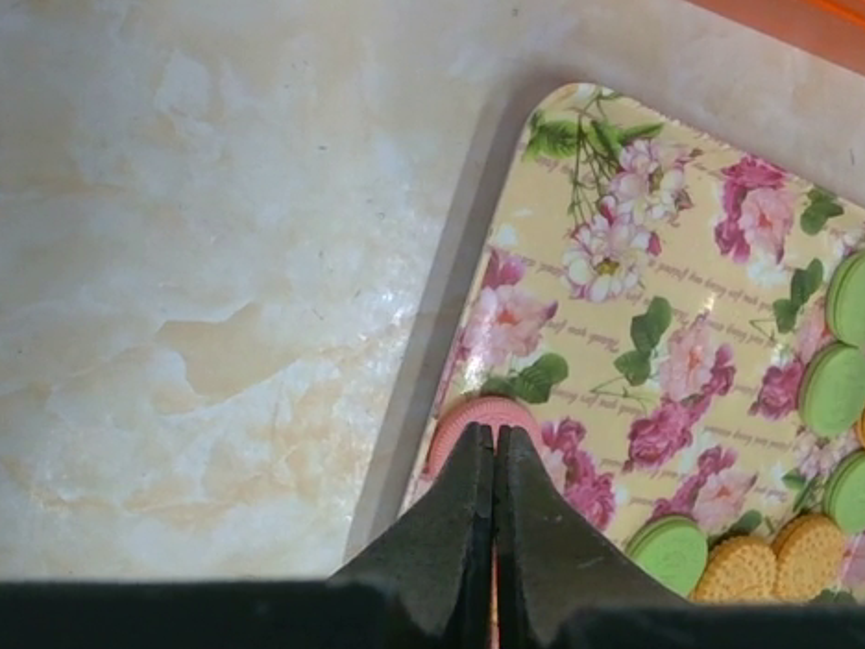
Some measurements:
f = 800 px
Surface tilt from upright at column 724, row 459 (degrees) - 89 deg
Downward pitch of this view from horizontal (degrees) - 62 deg
